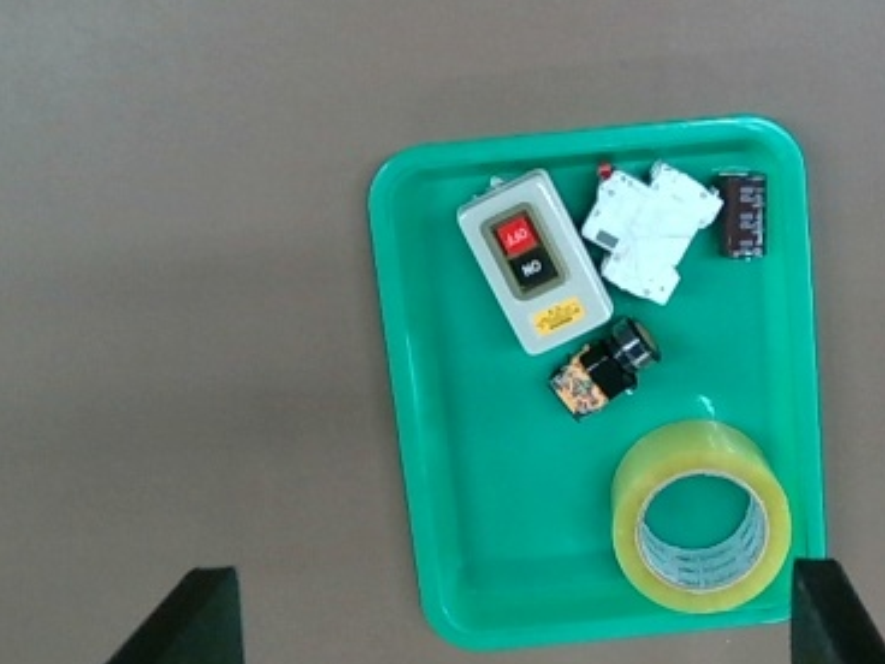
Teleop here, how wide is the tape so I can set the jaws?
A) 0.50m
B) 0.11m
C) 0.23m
B) 0.11m
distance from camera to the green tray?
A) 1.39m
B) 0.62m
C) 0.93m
B) 0.62m
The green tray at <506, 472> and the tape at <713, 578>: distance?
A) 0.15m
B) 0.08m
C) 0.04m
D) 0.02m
A) 0.15m
